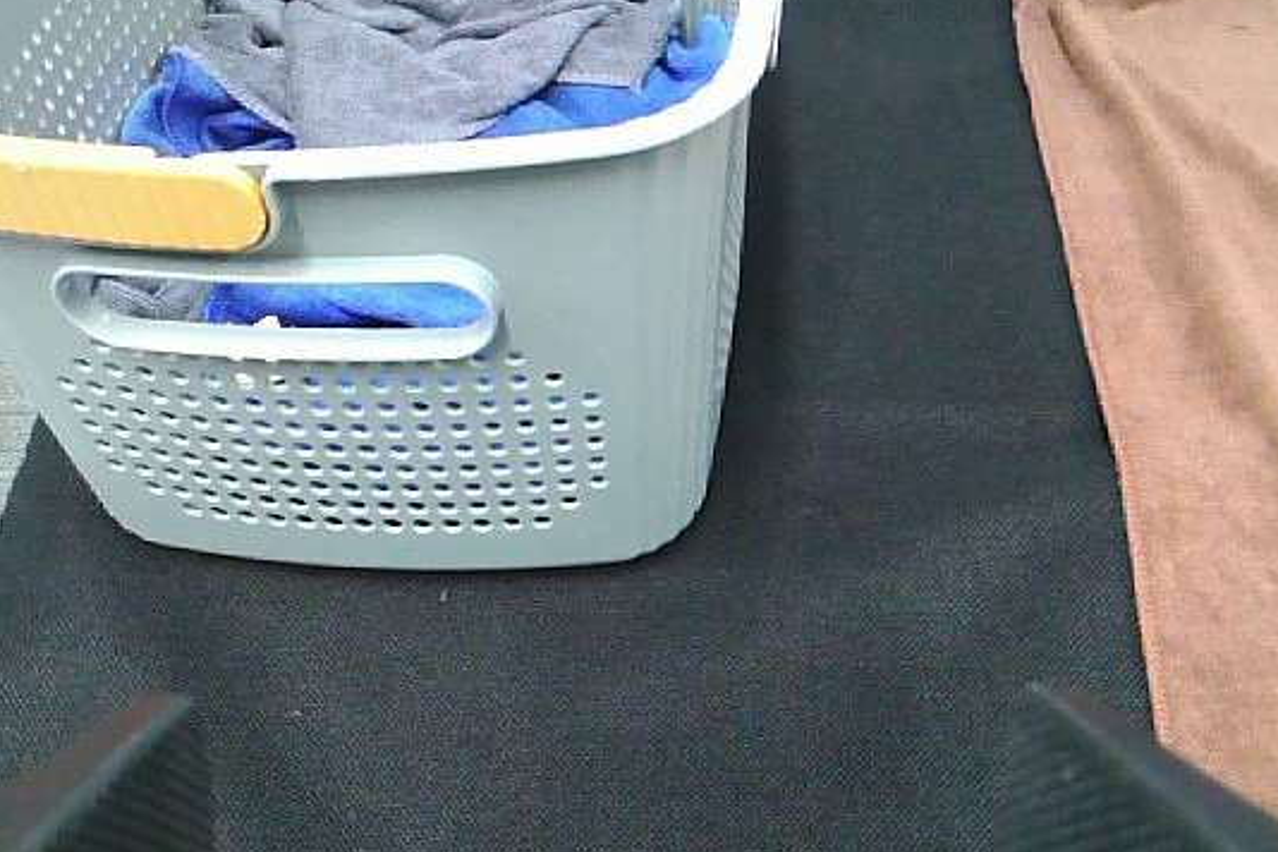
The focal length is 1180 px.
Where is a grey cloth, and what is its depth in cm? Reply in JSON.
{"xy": [396, 41], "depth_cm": 52.0}
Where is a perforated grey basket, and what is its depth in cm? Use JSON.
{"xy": [544, 436], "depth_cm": 35.4}
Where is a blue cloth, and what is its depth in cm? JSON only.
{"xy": [183, 113], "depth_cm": 48.7}
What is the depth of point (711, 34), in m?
0.544
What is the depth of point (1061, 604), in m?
0.401
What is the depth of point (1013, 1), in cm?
63.4
